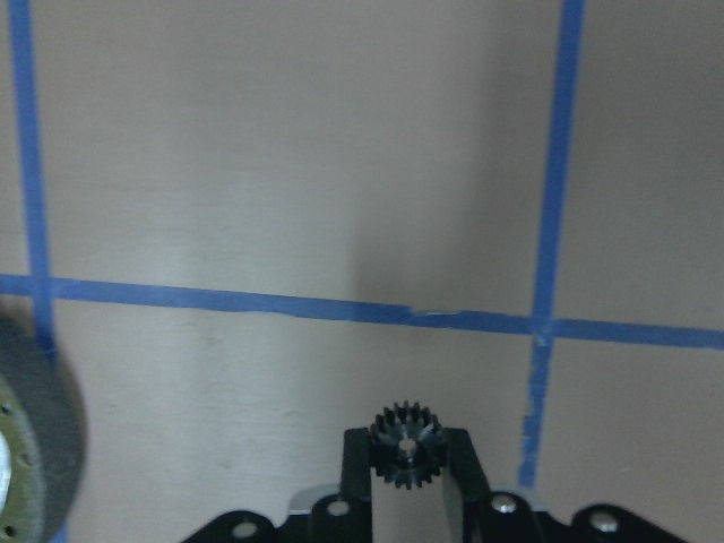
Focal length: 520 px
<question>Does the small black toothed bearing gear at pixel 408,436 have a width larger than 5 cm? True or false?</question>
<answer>false</answer>
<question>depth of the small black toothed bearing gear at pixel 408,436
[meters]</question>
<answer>roughly 0.151 m</answer>
